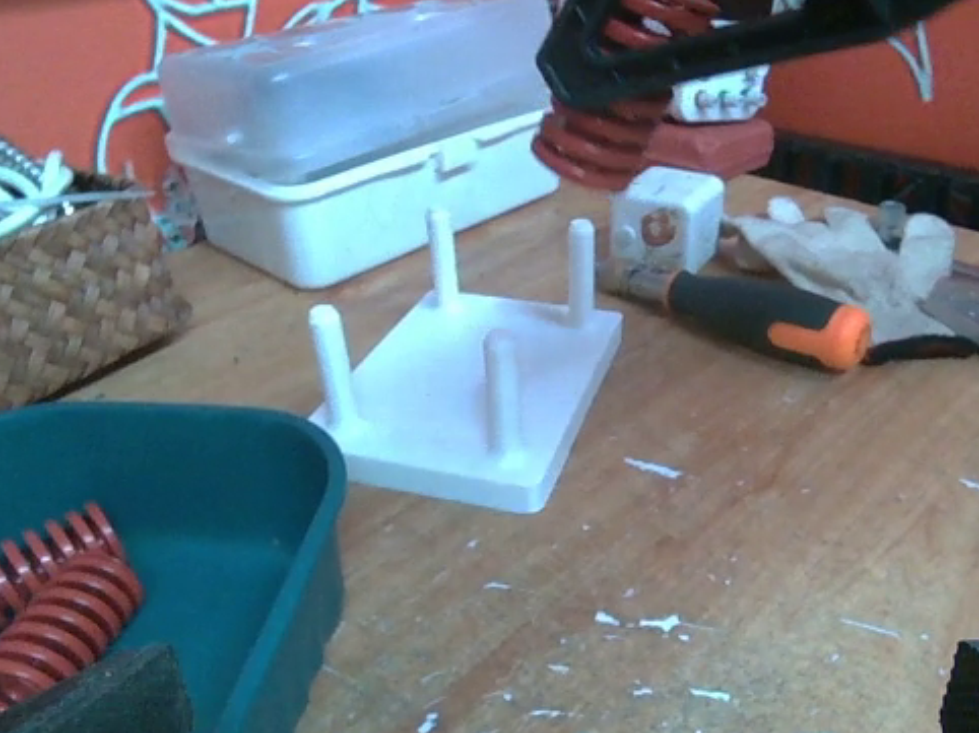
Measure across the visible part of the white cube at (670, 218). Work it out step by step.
Physical size: about 7.1 cm
Edge pixels: (611, 210), (717, 226)
Size in the image = sqrt((717 - 611)^2 + (226 - 210)^2) = 107 px
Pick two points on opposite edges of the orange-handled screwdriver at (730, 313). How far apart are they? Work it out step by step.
Physical size: about 3.4 cm
Edge pixels: (723, 337), (742, 279)
Size in the image = sqrt((742 - 723)^2 + (337 - 279)^2) = 61 px
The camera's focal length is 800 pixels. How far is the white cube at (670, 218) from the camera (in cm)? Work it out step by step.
Distance = focal length * physical size / size in the image = 800 * 7.1 / 107 = 53.1 cm
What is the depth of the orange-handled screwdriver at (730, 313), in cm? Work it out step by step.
Distance = focal length * physical size / size in the image = 800 * 3.4 / 61 = 44.6 cm
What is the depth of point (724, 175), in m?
0.666
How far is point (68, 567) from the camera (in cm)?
27.5
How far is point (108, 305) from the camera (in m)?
0.410
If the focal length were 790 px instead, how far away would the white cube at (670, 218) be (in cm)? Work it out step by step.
Distance = focal length * physical size / size in the image = 790 * 7.1 / 107 = 52.4 cm
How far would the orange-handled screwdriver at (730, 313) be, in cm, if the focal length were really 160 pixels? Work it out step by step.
Distance = focal length * physical size / size in the image = 160 * 3.4 / 61 = 8.9 cm
